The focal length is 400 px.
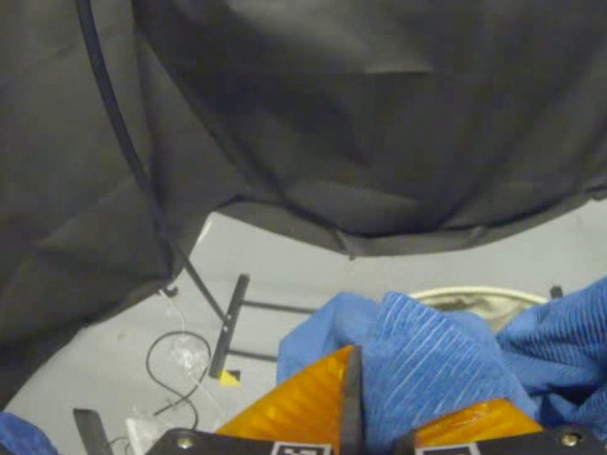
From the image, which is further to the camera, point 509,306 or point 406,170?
point 406,170

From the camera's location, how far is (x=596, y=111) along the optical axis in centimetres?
70.1

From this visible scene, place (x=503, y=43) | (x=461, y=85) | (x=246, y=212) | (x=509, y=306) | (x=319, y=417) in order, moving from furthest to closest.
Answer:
(x=246, y=212)
(x=461, y=85)
(x=503, y=43)
(x=509, y=306)
(x=319, y=417)

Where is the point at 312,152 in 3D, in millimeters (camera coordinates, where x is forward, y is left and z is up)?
(1002, -21, 217)

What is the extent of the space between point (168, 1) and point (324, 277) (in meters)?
0.961

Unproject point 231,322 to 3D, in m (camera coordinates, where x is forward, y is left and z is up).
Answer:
(1.165, 0.222, -0.330)

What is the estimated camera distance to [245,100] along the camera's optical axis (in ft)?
2.973

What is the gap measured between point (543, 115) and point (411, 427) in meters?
0.911

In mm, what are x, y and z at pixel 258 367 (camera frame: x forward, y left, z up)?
(1087, 141, -466)

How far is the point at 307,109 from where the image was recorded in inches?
34.68

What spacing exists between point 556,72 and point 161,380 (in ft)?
4.646

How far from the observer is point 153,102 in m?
0.918

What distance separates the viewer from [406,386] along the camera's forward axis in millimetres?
115

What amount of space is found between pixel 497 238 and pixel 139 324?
1.208m

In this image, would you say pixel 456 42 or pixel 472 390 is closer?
pixel 472 390

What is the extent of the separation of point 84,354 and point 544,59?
64.64 inches

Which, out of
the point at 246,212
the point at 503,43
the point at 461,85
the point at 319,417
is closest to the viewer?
the point at 319,417

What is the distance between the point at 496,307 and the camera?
1.810 feet

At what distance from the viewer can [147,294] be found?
49.47 inches

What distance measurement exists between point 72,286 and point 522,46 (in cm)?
137.4

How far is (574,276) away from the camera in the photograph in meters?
1.051

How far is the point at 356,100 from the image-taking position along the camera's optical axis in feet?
2.701

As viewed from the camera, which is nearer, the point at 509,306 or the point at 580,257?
the point at 509,306
